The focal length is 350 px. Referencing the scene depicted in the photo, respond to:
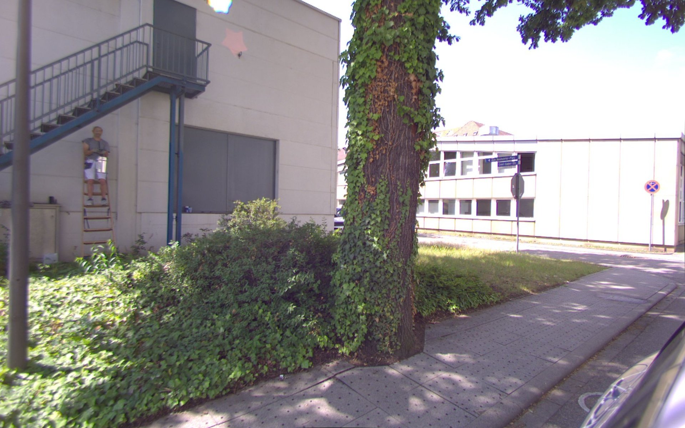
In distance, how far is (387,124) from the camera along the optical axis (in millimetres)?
3569

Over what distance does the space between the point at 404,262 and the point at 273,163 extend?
17.8 ft

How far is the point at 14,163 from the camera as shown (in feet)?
24.1

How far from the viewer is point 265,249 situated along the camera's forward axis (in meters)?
3.86

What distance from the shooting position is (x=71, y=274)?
530 cm

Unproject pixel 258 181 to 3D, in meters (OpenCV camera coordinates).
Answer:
(-2.45, -0.84, 10.85)

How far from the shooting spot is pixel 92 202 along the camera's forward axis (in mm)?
7805

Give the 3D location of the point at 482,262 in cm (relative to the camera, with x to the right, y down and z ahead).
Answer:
(367, 128, 895)

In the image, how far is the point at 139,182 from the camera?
867 cm

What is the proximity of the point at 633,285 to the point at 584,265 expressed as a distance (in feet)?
7.50

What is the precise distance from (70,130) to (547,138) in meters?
20.6

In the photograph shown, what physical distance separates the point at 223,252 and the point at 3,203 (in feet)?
20.9

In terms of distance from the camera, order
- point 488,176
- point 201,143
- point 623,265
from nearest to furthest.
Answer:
1. point 201,143
2. point 623,265
3. point 488,176

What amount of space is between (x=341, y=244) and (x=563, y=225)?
61.6ft

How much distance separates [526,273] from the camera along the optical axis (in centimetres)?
790

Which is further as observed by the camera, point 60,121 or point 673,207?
point 673,207

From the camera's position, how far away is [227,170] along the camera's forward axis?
10.2m

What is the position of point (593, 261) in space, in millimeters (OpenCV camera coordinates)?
(8596, 1654, 11895)

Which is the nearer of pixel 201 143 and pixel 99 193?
pixel 99 193

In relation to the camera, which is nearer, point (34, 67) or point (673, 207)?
point (34, 67)

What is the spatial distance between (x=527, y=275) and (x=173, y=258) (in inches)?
278

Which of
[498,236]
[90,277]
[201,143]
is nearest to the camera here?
[90,277]

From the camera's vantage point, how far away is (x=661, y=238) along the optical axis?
50.7ft
